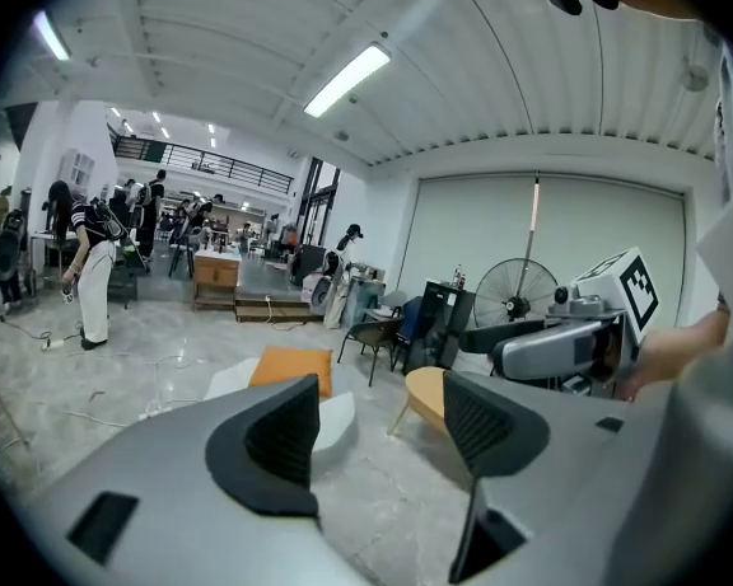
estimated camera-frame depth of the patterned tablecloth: Not found
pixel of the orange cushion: x=290, y=370
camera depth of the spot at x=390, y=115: 174 cm
